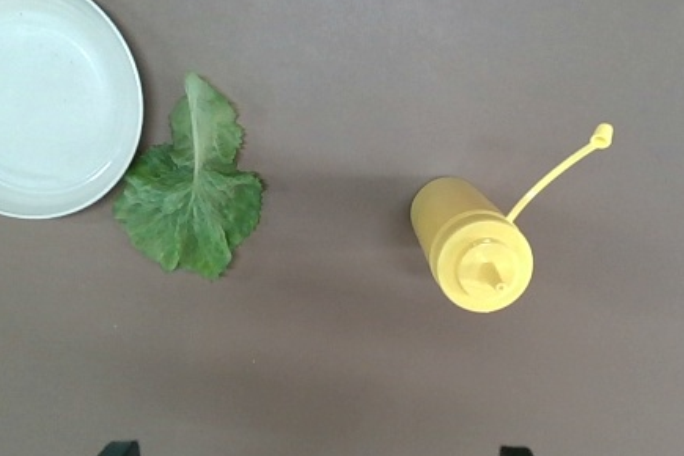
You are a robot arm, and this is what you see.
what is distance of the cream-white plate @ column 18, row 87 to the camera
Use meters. 0.500 m, roughly.
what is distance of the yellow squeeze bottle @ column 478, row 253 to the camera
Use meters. 0.376 m, roughly.
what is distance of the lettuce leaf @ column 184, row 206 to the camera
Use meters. 0.518 m, roughly.
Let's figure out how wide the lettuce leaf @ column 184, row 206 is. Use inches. Somewhere near 4.4 in.
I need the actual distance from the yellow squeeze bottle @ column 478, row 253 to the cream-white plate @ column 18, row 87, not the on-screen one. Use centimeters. Around 40.2 cm, point to point.
